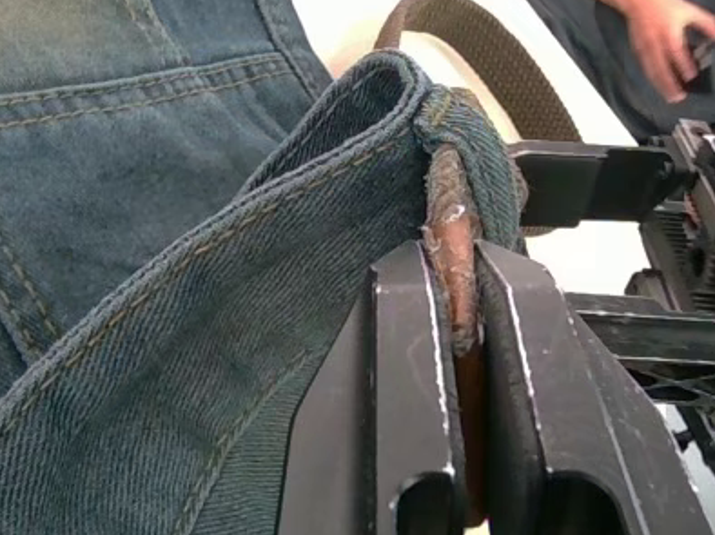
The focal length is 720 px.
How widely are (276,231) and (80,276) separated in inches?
2.74

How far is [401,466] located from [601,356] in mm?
24

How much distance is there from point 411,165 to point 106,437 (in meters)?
0.062

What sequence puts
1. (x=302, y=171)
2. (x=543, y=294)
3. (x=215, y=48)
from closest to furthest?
(x=543, y=294) < (x=302, y=171) < (x=215, y=48)

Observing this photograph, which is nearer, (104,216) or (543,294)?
(543,294)

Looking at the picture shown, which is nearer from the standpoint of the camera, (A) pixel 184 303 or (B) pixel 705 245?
(A) pixel 184 303

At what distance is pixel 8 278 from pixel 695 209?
16.3 centimetres

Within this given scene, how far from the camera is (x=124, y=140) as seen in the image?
18.6 cm

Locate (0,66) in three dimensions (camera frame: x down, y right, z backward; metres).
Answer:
(-0.048, -0.085, -0.171)

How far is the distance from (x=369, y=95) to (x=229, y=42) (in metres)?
0.136

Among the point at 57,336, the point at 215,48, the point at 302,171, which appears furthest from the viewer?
the point at 215,48

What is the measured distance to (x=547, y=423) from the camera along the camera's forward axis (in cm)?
6.3

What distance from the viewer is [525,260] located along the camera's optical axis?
0.277 ft

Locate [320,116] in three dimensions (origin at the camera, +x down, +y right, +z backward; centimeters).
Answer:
(-2.7, -0.7, -12.9)

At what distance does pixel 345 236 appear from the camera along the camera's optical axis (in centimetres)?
11.6

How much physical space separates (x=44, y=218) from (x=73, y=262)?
12 millimetres

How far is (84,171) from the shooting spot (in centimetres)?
17.3

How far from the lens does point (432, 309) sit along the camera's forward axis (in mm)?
75

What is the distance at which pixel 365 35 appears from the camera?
1.074ft

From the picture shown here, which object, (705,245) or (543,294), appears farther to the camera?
(705,245)

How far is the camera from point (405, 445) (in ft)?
0.204

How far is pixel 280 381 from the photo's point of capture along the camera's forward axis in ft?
0.462

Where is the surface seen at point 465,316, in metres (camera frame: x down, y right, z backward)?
(0.005, 0.012, -0.081)
